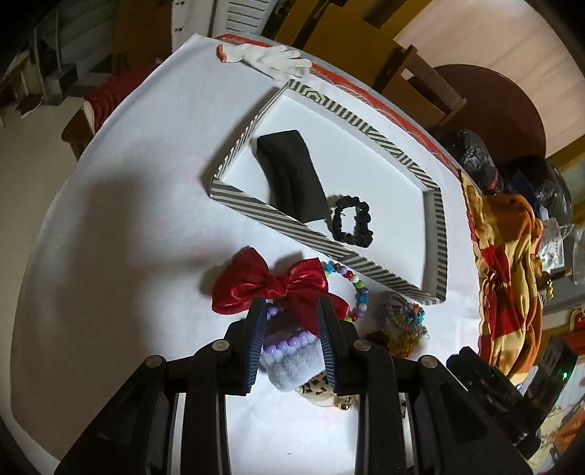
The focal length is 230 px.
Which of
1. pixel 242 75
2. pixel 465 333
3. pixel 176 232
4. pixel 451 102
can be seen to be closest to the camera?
pixel 176 232

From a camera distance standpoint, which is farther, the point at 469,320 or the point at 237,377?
the point at 469,320

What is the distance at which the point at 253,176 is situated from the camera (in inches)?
9.00

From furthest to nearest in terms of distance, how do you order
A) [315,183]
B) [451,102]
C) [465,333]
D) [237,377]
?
1. [451,102]
2. [465,333]
3. [315,183]
4. [237,377]

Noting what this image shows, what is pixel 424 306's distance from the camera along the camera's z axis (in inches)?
11.45

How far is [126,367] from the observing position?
0.127m

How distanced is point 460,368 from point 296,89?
410mm

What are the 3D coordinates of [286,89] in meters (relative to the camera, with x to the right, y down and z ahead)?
(-0.010, -0.236, 0.280)

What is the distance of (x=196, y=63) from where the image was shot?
0.251 meters

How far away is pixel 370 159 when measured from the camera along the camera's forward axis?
1.073ft

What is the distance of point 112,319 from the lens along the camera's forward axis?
0.135 meters

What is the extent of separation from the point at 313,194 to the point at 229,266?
0.345 ft

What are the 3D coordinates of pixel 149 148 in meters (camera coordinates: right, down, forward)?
(-0.154, -0.104, 0.189)

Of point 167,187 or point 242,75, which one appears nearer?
point 167,187

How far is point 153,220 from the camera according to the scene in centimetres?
17.4

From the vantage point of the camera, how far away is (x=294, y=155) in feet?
0.712

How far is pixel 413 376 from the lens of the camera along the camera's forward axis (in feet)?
0.201

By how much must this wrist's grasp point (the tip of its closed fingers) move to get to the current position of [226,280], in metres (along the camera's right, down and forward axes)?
(-0.053, -0.007, 0.041)

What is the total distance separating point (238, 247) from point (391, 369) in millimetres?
168

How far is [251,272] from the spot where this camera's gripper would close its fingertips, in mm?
65

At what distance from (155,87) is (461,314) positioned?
25.60 inches

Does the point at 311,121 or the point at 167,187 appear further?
the point at 311,121

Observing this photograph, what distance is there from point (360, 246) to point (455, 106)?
3.275 feet

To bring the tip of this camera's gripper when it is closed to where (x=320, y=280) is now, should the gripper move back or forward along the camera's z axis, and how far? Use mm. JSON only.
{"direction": "forward", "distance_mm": 69}

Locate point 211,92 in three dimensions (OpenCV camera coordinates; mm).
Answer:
(-113, -211, 243)

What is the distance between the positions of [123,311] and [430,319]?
38.9 cm

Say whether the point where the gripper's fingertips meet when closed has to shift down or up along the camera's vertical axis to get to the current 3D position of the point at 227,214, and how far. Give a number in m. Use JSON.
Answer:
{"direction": "up", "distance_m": 0.064}
